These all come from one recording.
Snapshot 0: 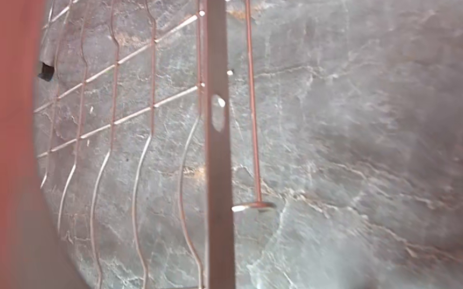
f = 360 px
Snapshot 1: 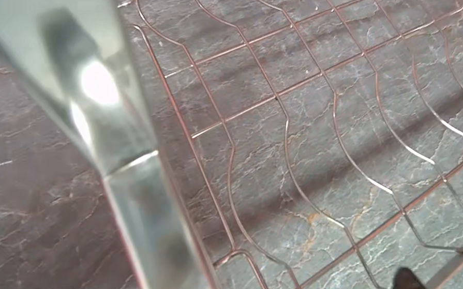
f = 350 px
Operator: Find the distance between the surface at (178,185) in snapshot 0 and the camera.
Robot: Approximately 234 mm.
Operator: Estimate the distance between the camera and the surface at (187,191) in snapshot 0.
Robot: Estimated at 232 mm.
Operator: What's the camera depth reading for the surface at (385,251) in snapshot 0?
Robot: Roughly 151 mm from the viewpoint.
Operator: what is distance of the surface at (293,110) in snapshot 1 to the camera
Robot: 250 mm from the camera.
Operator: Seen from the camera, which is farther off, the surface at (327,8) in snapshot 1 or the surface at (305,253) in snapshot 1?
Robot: The surface at (327,8) in snapshot 1 is deeper.
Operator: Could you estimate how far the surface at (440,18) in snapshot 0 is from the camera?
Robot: It's roughly 156 mm from the lens.
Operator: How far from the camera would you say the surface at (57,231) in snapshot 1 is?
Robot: 218 mm or so.
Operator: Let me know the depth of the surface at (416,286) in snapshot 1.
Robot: Around 84 mm.
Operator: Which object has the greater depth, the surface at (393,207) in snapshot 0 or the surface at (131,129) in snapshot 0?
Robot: Looks like the surface at (131,129) in snapshot 0.
